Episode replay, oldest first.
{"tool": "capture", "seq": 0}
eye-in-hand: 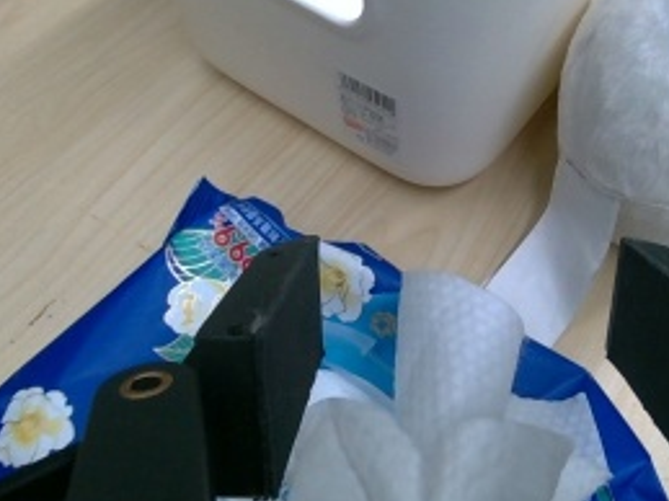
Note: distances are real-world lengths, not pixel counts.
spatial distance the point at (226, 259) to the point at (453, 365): 9 centimeters
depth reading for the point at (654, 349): 8 centimeters
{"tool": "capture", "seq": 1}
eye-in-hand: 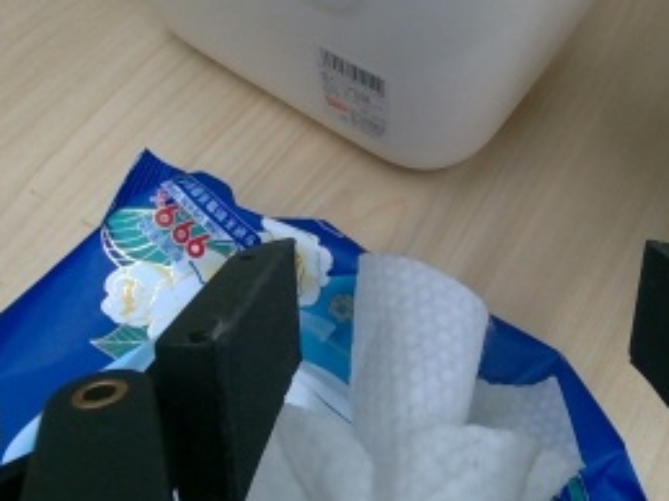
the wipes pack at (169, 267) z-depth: 17 centimeters
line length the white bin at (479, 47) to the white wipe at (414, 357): 9 centimeters
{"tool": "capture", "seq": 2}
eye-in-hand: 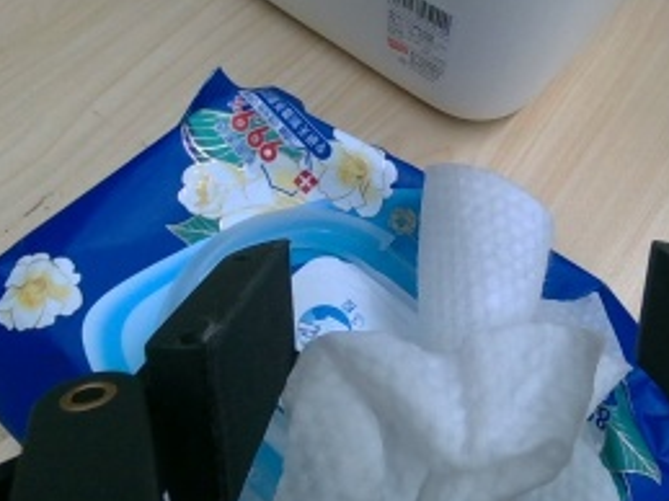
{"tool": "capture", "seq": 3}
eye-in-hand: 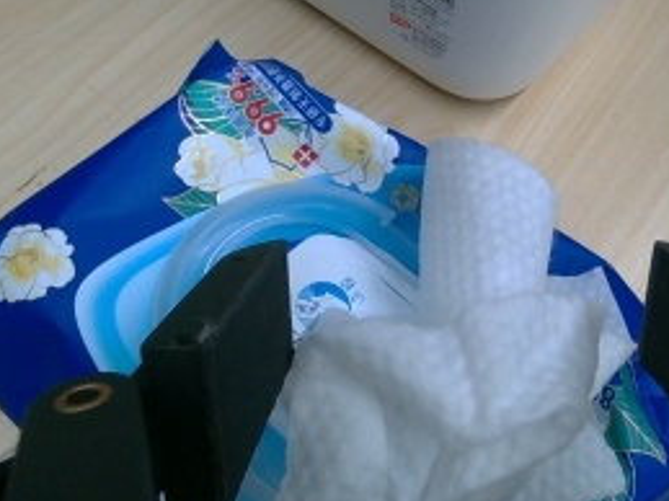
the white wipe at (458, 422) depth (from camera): 9 centimeters
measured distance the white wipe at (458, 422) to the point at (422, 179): 9 centimeters
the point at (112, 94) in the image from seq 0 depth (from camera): 29 centimeters
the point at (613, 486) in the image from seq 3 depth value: 12 centimeters
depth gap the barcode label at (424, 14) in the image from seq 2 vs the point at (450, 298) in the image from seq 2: 6 centimeters
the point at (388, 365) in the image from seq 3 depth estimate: 9 centimeters
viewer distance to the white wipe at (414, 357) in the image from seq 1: 12 centimeters
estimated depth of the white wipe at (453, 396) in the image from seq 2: 9 centimeters
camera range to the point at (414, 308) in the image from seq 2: 16 centimeters
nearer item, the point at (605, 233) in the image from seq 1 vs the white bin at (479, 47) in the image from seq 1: The white bin at (479, 47) in the image from seq 1
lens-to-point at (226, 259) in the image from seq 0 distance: 18 centimeters
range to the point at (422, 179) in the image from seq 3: 17 centimeters
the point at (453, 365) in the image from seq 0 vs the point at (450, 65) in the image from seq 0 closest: The point at (453, 365) in the image from seq 0
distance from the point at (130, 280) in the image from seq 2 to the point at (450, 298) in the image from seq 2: 8 centimeters
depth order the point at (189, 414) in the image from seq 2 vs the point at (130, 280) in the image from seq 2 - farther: The point at (130, 280) in the image from seq 2
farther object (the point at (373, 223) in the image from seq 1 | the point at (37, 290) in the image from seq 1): The point at (373, 223) in the image from seq 1
